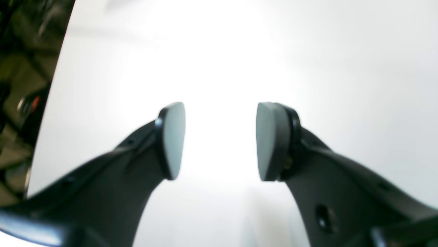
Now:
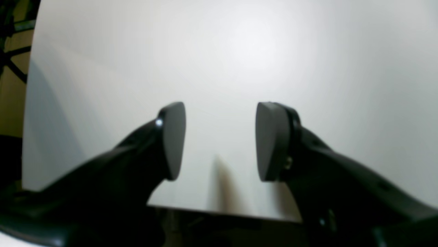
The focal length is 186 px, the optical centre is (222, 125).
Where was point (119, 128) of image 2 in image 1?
out of view
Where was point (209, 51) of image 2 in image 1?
out of view
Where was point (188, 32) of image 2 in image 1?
out of view
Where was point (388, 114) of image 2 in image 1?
out of view
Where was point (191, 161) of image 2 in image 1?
out of view
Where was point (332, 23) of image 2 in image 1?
out of view
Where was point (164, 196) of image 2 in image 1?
out of view
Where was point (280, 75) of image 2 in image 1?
out of view
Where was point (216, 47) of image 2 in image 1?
out of view
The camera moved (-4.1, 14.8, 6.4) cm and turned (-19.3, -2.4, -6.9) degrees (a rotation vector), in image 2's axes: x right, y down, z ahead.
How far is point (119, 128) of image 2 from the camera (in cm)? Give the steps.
In image 1: out of view, so can't triangulate
Estimated depth ≈ 20.2 cm
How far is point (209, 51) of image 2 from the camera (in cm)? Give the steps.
In image 1: out of view, so can't triangulate
Estimated depth ≈ 16.8 cm
